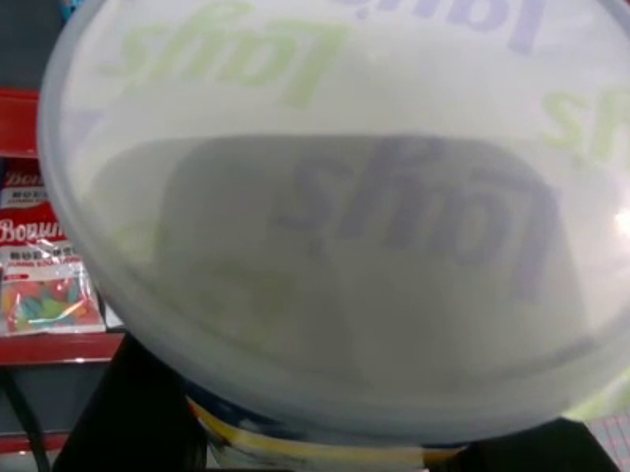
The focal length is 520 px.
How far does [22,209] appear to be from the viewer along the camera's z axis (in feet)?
2.106

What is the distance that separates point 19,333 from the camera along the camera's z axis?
598mm

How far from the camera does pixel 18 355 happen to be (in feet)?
2.016

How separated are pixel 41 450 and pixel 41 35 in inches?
32.80

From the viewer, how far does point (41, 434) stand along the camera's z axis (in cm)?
88.9

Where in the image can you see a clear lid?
(376, 183)

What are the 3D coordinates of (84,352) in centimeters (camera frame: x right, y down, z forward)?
(-29.8, 15.1, 64.1)

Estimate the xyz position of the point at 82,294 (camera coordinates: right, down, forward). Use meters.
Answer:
(-0.296, 0.074, 0.633)

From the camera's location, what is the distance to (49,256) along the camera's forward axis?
24.49 inches

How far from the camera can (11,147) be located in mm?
297

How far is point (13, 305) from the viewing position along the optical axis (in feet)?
1.975

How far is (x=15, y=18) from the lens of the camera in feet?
1.012
